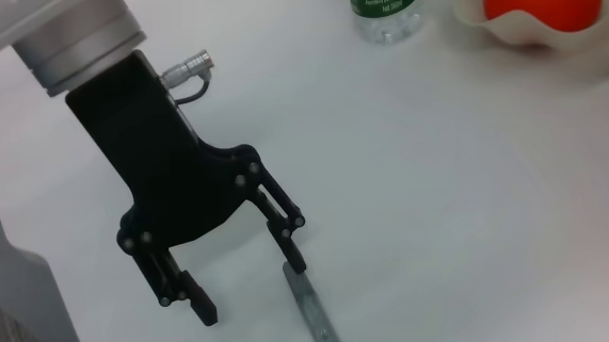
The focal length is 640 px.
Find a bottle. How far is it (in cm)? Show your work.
Position in the image: (387, 18)
Opposite edges: (355, 19), (420, 19)
Size in the image = 420 - 355 = 65 px
Physical size ≈ 5.5 cm
Depth = focal length · physical size / size in the image = 640 · 5.5 / 65 = 54.2 cm
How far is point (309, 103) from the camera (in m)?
0.546
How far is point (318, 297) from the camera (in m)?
0.421
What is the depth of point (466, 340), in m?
0.373
